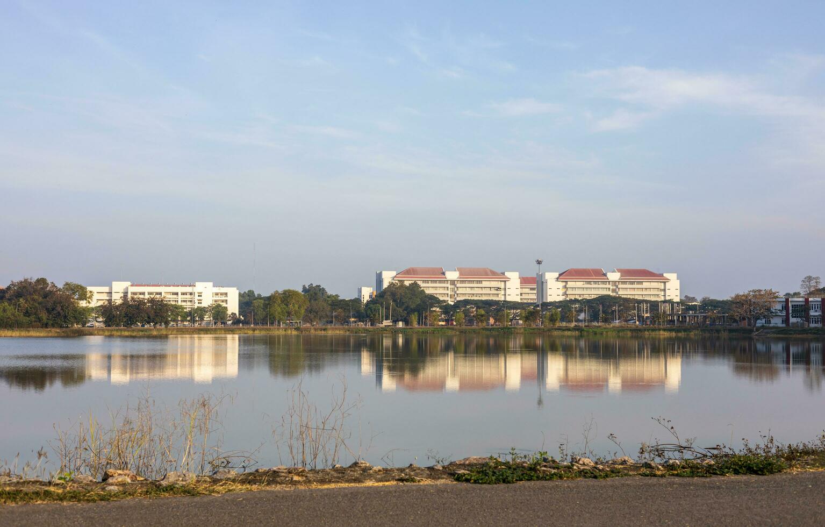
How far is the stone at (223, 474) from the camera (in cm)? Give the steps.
Edges: (212, 474), (237, 474)
Actual size ≈ 37.0 cm
Apparent size = 237 - 212 = 25 px
Focal length ≈ 700 px
Depth = focal length × actual size / apparent size = 700 × 37.0 / 25 = 1036.0 cm
